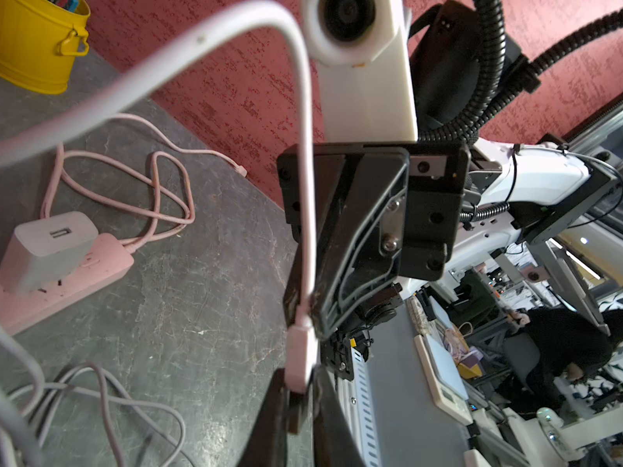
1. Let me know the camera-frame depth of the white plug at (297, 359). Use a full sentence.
Along the camera's viewing axis, the white plug at (297, 359) is 8.6cm out.
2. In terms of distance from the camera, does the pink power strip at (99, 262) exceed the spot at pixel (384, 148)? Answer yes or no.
Yes
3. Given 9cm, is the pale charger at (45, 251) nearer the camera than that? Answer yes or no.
No
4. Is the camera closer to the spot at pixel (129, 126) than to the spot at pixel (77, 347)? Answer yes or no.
No
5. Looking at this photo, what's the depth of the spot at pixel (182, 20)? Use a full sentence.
Seen from the camera, the spot at pixel (182, 20) lies at a depth of 53.2cm.
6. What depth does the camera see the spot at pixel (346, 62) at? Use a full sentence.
As far as I can tell, the spot at pixel (346, 62) is 10.8cm from the camera.
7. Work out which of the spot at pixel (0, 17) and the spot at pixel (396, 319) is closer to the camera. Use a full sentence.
Looking at the spot at pixel (0, 17) and the spot at pixel (396, 319), what sits nearer the lens is the spot at pixel (0, 17).
